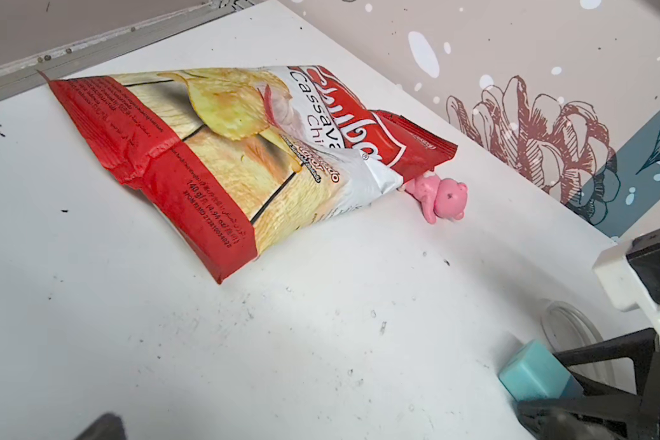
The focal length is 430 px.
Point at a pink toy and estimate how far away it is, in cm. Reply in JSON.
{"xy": [440, 196], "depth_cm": 40.3}
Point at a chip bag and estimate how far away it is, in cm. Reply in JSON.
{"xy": [254, 151], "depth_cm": 26.5}
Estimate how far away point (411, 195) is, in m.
0.422
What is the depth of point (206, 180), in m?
0.241
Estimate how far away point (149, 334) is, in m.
0.222
